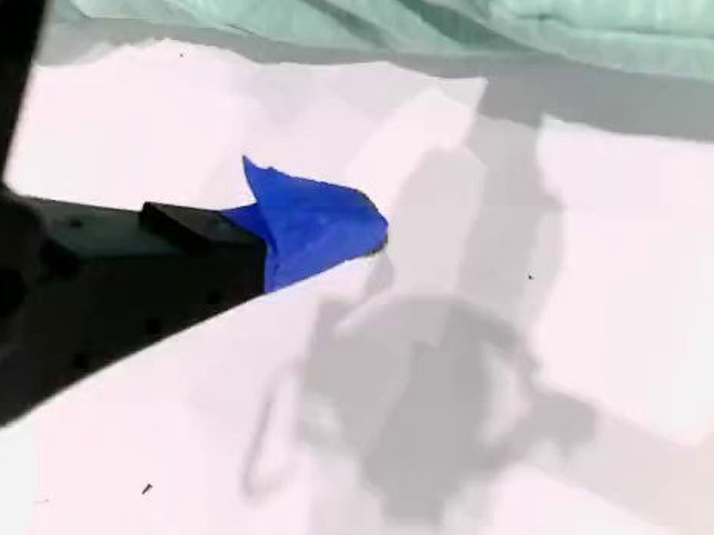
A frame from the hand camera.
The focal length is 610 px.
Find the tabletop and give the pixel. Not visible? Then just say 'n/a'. (600, 394)
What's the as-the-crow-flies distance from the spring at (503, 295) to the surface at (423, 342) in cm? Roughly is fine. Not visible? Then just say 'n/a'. n/a
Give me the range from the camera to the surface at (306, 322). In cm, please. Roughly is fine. 16 cm.
